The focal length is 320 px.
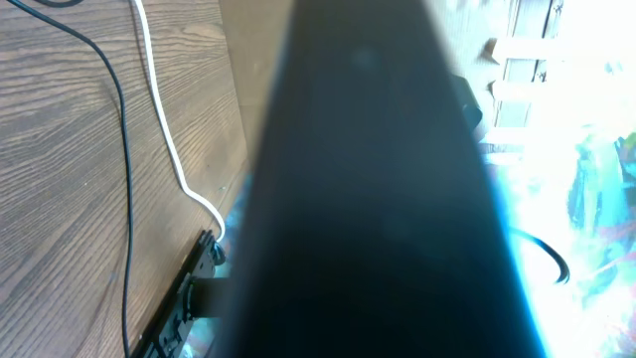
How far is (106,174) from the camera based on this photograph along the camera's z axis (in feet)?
1.29

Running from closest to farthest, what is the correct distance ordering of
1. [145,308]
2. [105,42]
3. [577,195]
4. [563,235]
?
[105,42] → [145,308] → [577,195] → [563,235]

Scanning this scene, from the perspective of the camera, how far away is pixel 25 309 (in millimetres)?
285

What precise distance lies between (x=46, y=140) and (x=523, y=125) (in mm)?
1093

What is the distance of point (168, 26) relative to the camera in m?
0.56

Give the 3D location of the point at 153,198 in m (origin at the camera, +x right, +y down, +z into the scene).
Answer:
(-0.251, 0.028, 0.489)

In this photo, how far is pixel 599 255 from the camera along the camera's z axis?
1.18 m

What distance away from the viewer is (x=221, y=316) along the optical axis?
49.2 cm

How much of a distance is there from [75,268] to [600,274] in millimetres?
1635

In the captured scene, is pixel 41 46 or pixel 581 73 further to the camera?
pixel 581 73

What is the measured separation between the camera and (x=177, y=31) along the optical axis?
58.9 cm

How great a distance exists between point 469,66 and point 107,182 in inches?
34.62

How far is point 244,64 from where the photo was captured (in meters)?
0.89

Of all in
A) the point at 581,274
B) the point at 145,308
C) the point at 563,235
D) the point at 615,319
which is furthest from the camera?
the point at 615,319

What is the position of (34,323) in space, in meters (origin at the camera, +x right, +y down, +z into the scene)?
(-0.260, 0.132, 0.293)

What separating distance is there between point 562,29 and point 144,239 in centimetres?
105.7

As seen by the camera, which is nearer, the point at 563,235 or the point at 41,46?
the point at 41,46

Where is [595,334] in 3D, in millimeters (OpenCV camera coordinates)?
(1216, 679, 1404)

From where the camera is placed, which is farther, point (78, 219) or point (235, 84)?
point (235, 84)

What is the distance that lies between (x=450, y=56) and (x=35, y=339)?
964mm

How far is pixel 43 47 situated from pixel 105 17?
0.12 meters

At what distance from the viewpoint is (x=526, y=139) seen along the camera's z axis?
3.211 ft

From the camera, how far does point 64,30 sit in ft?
1.12
